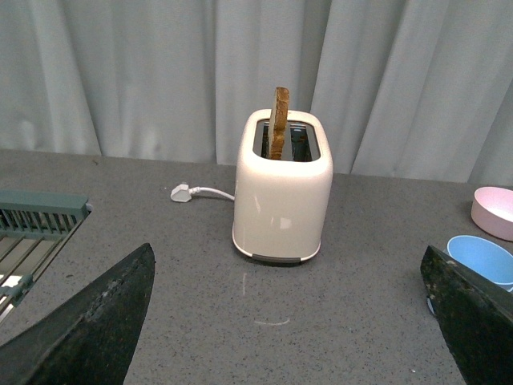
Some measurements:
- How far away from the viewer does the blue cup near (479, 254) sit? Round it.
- 42 cm
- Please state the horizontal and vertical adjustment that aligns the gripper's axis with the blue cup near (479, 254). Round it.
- 29 cm to the right, then 21 cm down
